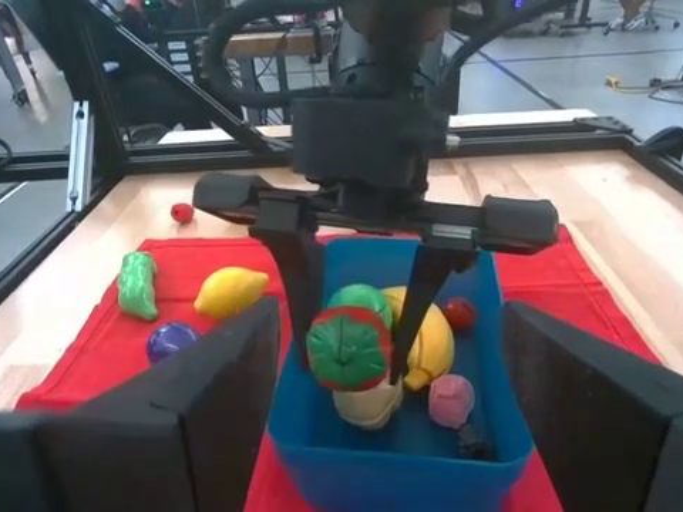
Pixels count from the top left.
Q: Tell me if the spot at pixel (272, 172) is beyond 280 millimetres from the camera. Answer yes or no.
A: Yes
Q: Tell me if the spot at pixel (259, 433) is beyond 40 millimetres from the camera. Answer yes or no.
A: Yes
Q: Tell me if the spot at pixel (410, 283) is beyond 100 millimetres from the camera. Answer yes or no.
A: Yes
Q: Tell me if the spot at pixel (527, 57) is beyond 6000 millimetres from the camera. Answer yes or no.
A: No
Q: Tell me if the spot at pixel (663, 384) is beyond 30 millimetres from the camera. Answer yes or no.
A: Yes
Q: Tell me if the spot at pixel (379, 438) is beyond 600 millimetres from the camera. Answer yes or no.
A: No
